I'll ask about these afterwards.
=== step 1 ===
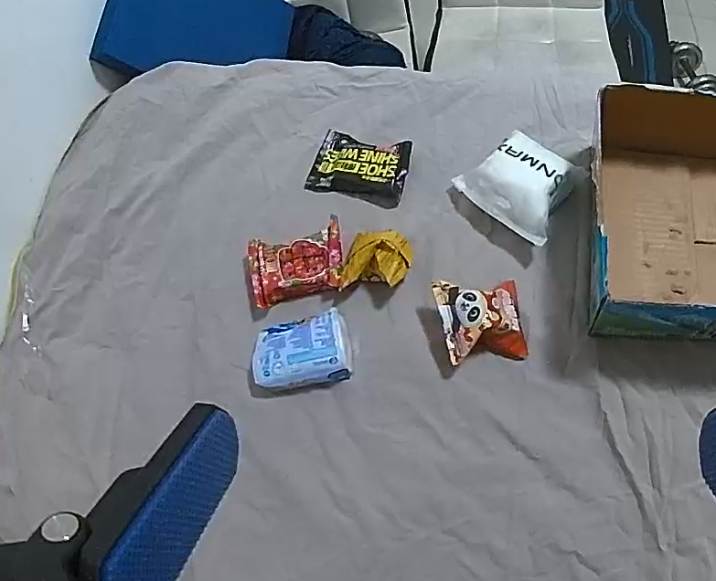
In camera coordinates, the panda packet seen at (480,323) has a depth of 521 mm.
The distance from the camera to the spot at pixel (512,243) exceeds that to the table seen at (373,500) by 80 mm.
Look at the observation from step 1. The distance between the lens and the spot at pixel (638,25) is 1443 mm.
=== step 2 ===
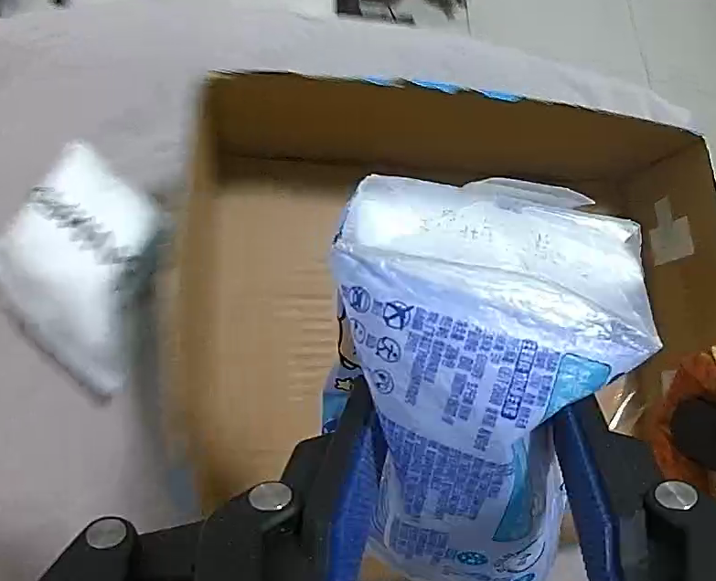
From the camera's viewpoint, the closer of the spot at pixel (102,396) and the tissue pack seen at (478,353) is the tissue pack seen at (478,353).
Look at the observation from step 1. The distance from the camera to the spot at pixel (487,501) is 491 mm.
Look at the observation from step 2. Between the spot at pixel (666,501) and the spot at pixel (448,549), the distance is 63 mm.
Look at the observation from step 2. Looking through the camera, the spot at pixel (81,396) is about 331 mm away.
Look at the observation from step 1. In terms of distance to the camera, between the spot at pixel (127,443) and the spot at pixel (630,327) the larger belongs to the spot at pixel (127,443).
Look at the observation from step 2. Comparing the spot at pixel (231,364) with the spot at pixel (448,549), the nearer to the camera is the spot at pixel (448,549).
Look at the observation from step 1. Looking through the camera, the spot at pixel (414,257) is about 612 mm away.
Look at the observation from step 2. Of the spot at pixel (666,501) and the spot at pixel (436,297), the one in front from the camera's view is the spot at pixel (666,501).
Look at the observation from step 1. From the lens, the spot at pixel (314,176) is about 681 mm away.
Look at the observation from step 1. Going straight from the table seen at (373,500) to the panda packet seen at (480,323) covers 199 mm.
